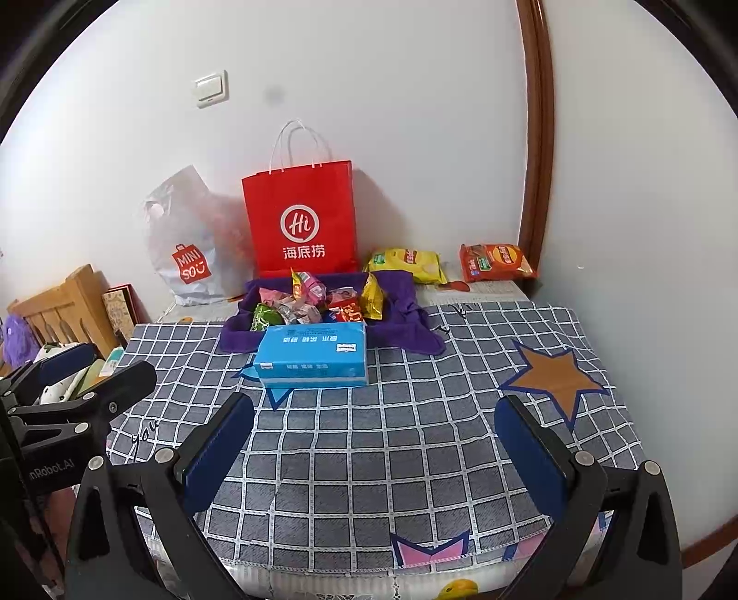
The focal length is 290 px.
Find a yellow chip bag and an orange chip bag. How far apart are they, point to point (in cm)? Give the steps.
Yellow chip bag: pixel (424, 265), depth: about 63.8 cm
Orange chip bag: pixel (483, 261), depth: about 64.9 cm
Gap across the image: about 15.1 cm
Depth gap = 64.9 - 63.8 = 1.1 cm
Distance = sqrt(gap across the image^2 + depth gap^2) = sqrt(15.1^2 + 1.1^2) = 15.1 cm
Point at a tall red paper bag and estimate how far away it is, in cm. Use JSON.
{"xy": [300, 209], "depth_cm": 54.3}
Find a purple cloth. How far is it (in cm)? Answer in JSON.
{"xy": [403, 326], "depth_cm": 44.5}
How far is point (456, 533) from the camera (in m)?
0.216
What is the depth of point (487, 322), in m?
0.502
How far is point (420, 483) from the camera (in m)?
0.267
